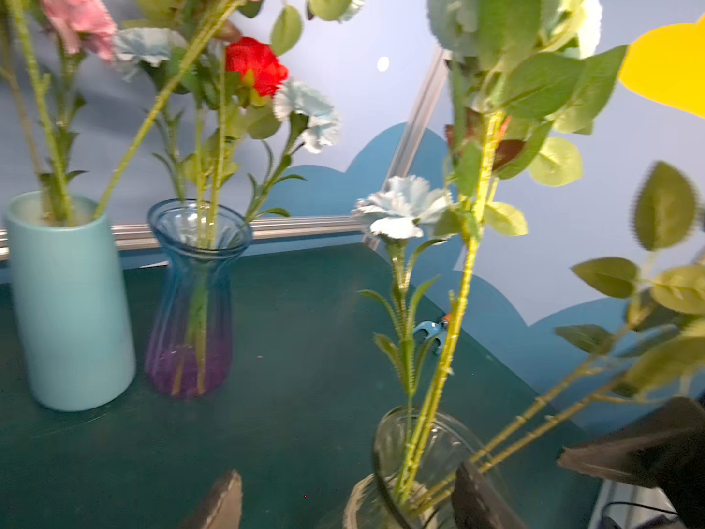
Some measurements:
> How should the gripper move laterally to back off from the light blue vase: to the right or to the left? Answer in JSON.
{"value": "right"}
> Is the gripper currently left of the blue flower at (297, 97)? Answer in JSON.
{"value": false}
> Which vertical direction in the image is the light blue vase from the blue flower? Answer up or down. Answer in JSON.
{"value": "down"}
